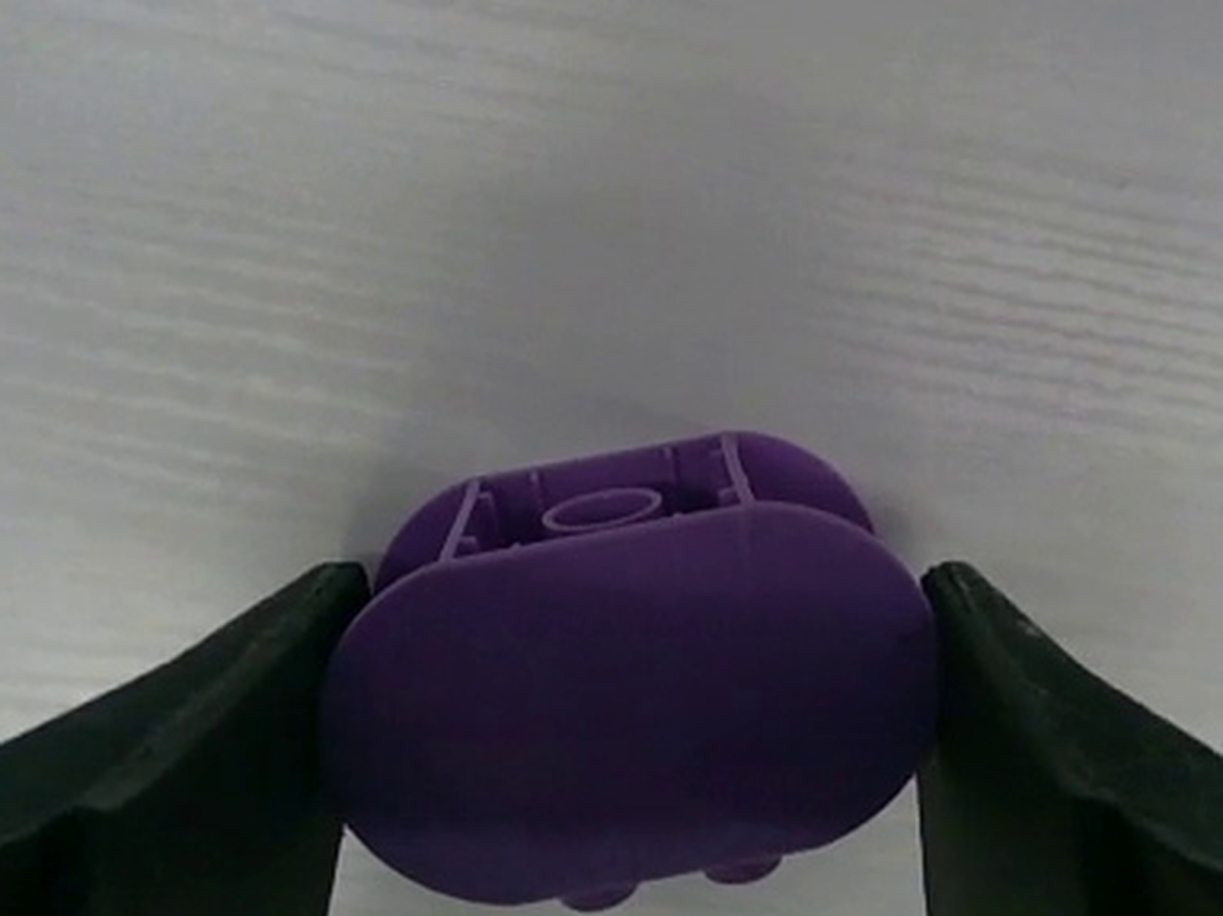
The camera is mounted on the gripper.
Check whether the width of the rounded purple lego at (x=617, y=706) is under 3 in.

Yep

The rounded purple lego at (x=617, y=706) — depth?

11.9 cm

